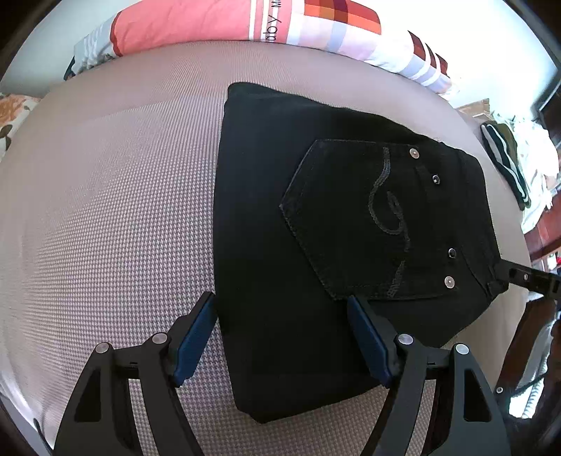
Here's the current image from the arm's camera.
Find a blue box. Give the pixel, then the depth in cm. I can't spot any blue box.
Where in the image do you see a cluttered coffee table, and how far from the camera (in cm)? I'd need a view that shows the cluttered coffee table, and this one doesn't.
Where in the image do you see the black pants, and how far from the camera (in cm)? (316, 245), 11.8 centimeters
Please tell me the depth of point (354, 254) as seen from the camera. Answer in cm. 11.7 centimeters.
